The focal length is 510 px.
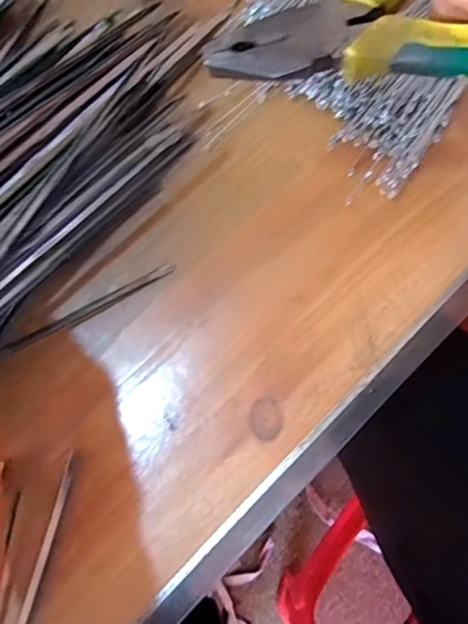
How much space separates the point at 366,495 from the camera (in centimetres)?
40.3

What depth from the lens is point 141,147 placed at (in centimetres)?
27.5

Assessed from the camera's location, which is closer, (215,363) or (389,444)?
(215,363)

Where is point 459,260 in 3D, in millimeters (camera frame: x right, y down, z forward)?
(122, -28, 264)

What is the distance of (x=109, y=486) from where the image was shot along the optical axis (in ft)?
0.892

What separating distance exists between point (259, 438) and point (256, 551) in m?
0.646

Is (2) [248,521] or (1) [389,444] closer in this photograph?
(2) [248,521]

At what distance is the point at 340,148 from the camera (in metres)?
0.277

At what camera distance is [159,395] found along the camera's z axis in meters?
0.274

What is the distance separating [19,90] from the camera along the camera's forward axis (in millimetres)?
276

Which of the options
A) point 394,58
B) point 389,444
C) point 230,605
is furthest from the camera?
point 230,605

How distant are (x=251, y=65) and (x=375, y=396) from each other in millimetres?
171

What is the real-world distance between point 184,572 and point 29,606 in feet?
0.241

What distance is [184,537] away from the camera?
0.857ft

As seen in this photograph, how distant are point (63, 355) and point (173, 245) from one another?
8.1cm

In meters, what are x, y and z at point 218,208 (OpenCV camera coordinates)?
(-0.007, -0.058, 0.283)

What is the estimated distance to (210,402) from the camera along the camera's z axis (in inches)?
10.63

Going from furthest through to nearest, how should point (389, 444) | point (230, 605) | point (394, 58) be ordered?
point (230, 605) > point (389, 444) > point (394, 58)

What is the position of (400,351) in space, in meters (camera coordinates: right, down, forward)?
(0.088, 0.021, 0.263)

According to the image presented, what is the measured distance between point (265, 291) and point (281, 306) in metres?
0.012

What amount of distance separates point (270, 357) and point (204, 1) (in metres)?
0.211

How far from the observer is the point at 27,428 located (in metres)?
0.274
